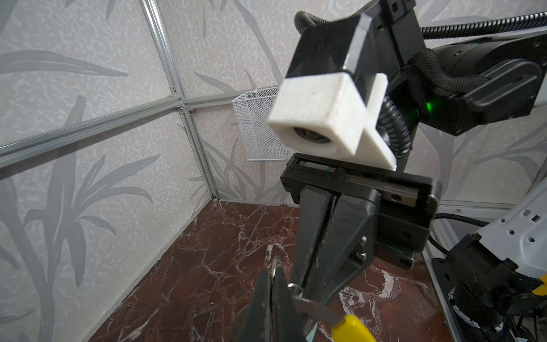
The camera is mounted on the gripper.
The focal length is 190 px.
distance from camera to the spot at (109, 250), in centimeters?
In camera coordinates, the spot at (109, 250) has a depth of 50.0 centimeters.

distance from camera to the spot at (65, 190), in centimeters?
In camera coordinates, the spot at (65, 190) has a depth of 42.1 centimeters.

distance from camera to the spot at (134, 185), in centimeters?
In camera coordinates, the spot at (134, 185) has a depth of 55.7 centimeters.

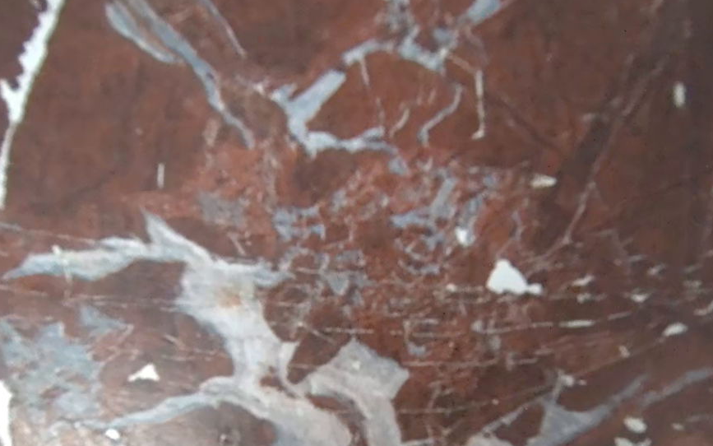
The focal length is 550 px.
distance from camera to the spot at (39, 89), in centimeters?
In camera coordinates, the spot at (39, 89) has a depth of 9.0 centimeters.

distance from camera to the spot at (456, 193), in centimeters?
In camera coordinates, the spot at (456, 193) has a depth of 8.9 centimeters.

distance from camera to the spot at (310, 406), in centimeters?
In camera coordinates, the spot at (310, 406) has a depth of 8.9 centimeters.

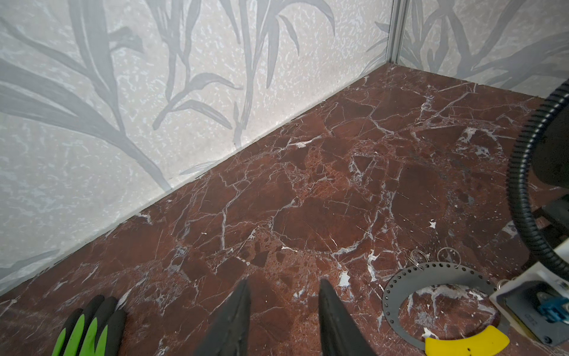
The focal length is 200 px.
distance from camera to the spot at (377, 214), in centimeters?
In camera coordinates, the spot at (377, 214) has a depth of 33.0 centimeters.

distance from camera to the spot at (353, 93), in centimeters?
In camera coordinates, the spot at (353, 93) has a depth of 57.9 centimeters.

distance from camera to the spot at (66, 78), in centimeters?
In camera coordinates, the spot at (66, 78) has a depth of 32.1 centimeters.

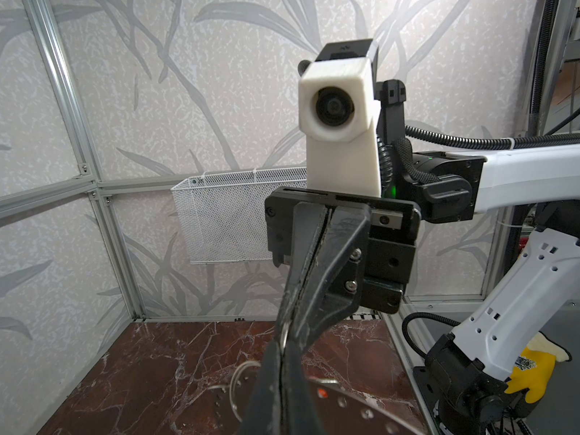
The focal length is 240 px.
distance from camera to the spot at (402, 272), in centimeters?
In camera coordinates, the spot at (402, 272) has a depth of 15.8 centimeters.

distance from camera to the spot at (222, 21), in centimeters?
In camera coordinates, the spot at (222, 21) has a depth of 51.1 centimeters.

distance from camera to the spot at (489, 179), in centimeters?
In camera coordinates, the spot at (489, 179) has a depth of 25.5 centimeters.

